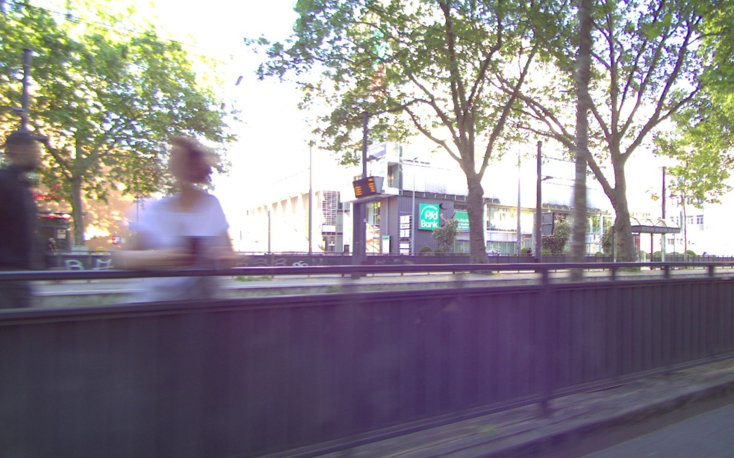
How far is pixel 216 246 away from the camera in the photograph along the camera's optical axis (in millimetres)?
2016

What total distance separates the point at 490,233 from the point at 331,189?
25.7 meters

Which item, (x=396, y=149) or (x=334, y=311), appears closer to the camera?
(x=334, y=311)

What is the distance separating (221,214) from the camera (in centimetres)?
202

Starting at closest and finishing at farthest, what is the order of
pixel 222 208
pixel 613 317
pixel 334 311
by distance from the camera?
pixel 222 208 < pixel 613 317 < pixel 334 311

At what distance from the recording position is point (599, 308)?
3116 millimetres

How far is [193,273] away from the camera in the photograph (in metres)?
1.85

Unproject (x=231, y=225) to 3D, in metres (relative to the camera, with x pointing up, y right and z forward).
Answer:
(0.02, -0.60, 2.03)

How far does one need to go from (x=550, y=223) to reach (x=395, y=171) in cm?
1620

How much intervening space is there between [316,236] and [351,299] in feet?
187

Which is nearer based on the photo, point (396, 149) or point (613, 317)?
point (613, 317)

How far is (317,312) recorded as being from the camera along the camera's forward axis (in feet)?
28.2

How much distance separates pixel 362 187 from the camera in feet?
50.0

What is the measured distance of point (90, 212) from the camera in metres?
47.4

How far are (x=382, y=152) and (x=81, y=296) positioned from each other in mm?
36554

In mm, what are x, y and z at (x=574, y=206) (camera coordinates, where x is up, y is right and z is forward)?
(187, 1807, 3764)

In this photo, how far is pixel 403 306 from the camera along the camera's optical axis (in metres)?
9.57

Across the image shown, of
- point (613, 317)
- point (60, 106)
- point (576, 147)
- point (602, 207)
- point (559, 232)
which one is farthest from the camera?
point (602, 207)

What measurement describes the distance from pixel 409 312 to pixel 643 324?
5810 mm

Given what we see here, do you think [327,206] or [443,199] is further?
[327,206]

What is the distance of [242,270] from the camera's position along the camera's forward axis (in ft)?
6.31

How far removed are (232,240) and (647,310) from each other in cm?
317

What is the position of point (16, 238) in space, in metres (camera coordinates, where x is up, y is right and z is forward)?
(-0.06, -2.46, 3.28)
